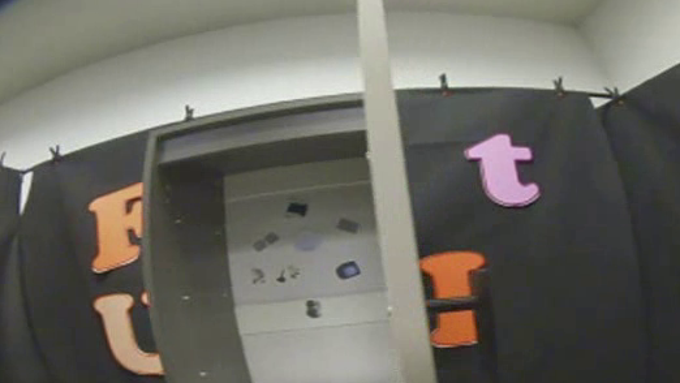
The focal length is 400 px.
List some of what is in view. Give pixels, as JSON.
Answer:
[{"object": "cabinet door", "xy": [410, 349]}]

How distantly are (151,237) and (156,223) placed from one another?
0.107 feet

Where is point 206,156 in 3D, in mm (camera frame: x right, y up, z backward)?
(-247, 93, -694)

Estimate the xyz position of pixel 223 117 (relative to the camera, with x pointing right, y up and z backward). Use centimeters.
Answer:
(-21.1, 16.8, -66.8)

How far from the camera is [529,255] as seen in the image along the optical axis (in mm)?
956

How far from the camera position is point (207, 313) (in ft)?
2.326

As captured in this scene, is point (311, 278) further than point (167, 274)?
Yes

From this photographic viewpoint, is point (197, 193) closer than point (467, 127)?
Yes

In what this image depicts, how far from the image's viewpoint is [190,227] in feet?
2.395

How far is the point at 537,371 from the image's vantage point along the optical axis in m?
0.850

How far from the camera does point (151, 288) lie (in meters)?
0.550

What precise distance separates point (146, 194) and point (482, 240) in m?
0.817

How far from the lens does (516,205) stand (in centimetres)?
101.6

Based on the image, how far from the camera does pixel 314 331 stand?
32.40 inches

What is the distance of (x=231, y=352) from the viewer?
2.461 feet

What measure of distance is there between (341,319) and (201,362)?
1.117 ft

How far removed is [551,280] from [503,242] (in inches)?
7.04
